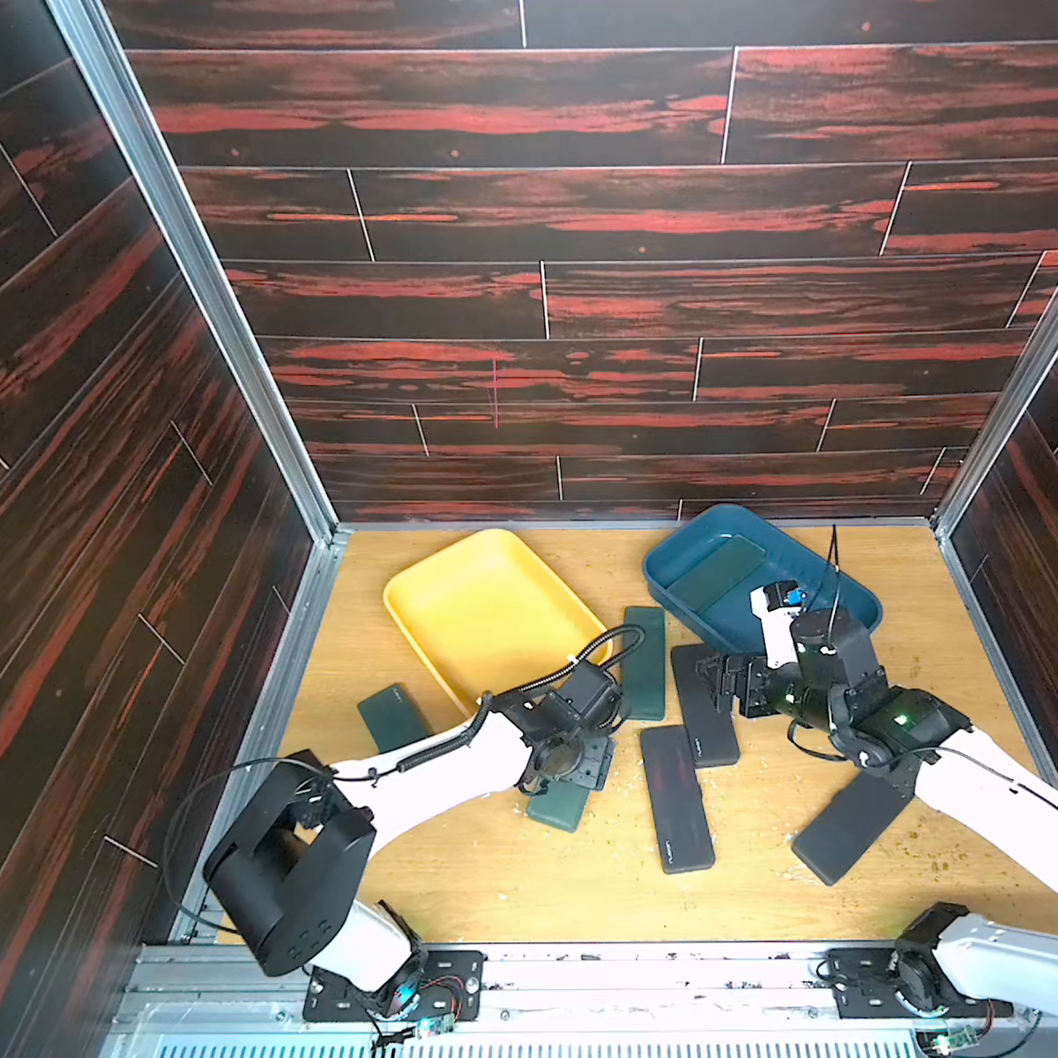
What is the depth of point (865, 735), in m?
0.567
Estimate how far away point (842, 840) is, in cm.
84.3
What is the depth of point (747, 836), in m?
0.865
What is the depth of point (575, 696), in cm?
68.3
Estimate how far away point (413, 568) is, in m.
1.080
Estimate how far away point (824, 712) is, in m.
0.596
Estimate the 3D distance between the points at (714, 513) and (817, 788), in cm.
48.9
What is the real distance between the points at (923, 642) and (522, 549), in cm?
68.6
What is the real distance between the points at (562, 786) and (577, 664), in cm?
17.6
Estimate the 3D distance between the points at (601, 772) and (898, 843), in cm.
41.6
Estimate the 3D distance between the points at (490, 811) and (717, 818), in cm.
30.9
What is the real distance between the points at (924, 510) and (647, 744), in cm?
74.8
